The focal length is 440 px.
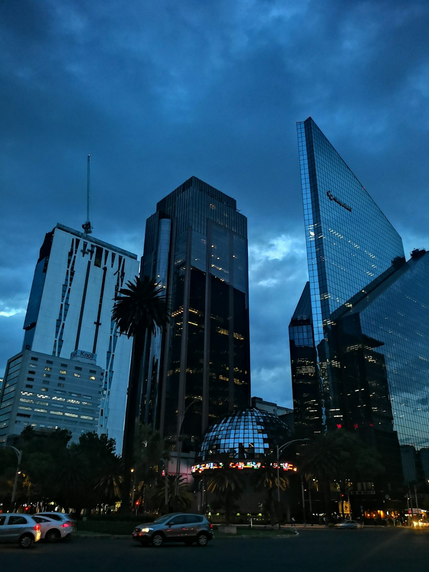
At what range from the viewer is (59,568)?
16172mm

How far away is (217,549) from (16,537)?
1150 cm

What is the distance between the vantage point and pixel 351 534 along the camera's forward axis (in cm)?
4441

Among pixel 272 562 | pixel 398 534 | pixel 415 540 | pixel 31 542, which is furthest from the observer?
pixel 398 534

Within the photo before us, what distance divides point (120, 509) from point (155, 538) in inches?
892

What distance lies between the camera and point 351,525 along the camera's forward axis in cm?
6875

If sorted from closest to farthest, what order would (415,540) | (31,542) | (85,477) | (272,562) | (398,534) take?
(272,562), (31,542), (415,540), (398,534), (85,477)

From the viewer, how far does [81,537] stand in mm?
36500

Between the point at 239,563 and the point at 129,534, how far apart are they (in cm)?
2297

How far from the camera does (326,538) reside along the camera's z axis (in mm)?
37000

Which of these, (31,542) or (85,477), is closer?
(31,542)

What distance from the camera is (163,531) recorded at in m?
28.5

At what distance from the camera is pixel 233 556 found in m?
22.1

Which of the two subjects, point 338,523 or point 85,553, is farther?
point 338,523

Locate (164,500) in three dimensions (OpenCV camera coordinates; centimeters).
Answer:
(-775, 3362, 6956)

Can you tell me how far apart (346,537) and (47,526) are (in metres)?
24.8

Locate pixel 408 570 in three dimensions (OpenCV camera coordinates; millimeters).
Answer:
(7125, 10446, 16359)

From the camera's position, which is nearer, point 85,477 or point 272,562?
point 272,562

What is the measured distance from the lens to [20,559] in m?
19.1

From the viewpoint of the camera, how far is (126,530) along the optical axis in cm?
3819

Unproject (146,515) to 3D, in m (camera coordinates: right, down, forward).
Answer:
(-6.79, 22.74, 44.16)

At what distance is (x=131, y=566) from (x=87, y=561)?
2.89m

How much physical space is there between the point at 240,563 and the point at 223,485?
65090 millimetres
